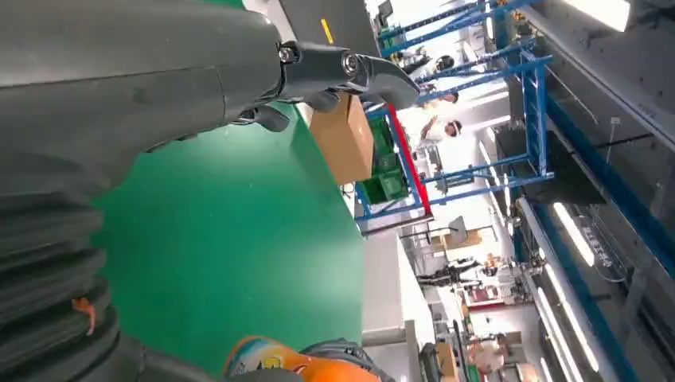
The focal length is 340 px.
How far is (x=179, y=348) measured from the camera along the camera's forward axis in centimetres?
36.5

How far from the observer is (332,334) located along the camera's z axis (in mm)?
774

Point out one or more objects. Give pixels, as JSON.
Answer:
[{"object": "bottle", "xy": [302, 367]}, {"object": "box", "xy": [344, 139]}, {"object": "green table", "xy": [232, 239]}]
